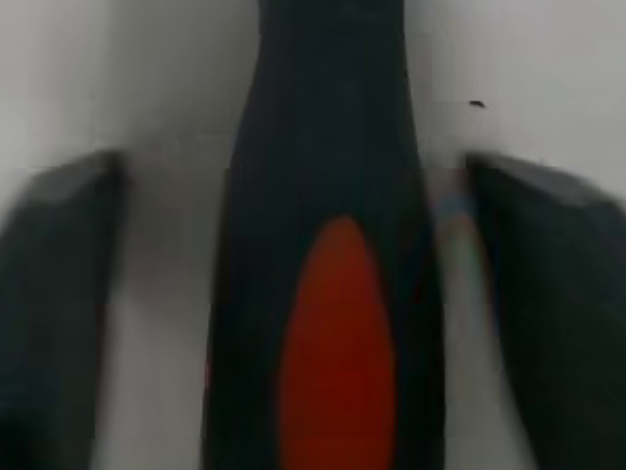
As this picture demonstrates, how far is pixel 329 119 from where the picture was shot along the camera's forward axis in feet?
0.28

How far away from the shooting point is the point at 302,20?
8.9 centimetres

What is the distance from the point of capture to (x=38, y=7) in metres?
0.10

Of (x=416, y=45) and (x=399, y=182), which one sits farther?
(x=416, y=45)

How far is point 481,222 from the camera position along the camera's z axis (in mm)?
103

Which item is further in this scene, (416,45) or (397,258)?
(416,45)

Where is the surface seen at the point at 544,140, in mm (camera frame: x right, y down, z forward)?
(29, -12, 106)

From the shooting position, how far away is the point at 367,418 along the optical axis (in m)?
0.08

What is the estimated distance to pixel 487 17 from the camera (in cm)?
10.8

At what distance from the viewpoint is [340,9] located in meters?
0.09

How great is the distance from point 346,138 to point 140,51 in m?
0.03

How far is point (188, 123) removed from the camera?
10.1 cm

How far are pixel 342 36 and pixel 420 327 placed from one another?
3.1cm

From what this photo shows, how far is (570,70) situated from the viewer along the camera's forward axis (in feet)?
0.35

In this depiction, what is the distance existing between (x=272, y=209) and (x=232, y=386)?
17 millimetres

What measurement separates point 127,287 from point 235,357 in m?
0.02

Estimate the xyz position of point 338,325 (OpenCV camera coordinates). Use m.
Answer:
(0.002, 0.008, 0.078)

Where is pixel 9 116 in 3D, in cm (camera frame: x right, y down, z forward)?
(-3.7, -1.4, 9.9)

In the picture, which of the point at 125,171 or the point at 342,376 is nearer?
the point at 342,376
